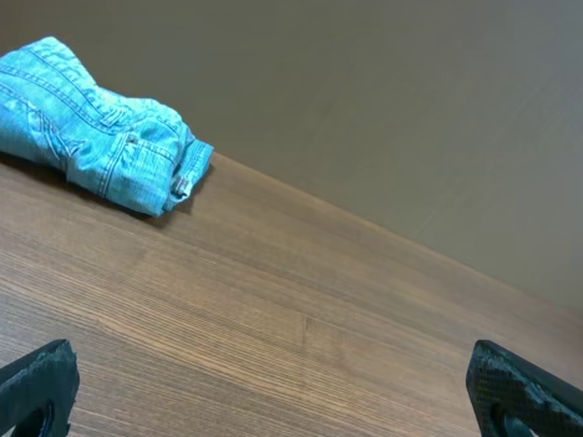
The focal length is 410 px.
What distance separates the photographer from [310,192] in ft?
2.07

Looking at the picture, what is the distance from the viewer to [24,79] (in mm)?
395

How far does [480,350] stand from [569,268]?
71.0cm

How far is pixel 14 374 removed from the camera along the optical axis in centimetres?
7.2

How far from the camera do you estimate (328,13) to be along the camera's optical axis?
500 millimetres

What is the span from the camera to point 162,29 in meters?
0.52

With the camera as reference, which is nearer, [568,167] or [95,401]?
[95,401]

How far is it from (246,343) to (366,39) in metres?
0.40

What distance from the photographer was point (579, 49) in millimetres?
503

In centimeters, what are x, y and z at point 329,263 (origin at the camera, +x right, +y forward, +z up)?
(4.6, 49.6, -5.5)

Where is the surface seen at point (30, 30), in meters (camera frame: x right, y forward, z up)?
(-0.357, 0.532, 0.257)

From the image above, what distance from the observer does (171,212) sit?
1.419 feet

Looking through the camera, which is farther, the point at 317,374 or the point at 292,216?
the point at 292,216

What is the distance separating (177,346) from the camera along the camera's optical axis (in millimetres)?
298

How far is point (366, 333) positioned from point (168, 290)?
20.4 centimetres

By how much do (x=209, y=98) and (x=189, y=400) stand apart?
1.375 feet

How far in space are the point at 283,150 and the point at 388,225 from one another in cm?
20.8

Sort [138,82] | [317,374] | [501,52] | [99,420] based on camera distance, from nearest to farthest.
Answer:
[99,420] < [317,374] < [501,52] < [138,82]

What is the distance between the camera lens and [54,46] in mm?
438

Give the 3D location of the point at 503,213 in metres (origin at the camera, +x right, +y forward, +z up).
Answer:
(0.324, 0.628, 0.008)

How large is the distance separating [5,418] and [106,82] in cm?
58.5

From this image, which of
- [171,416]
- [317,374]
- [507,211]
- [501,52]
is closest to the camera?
[171,416]
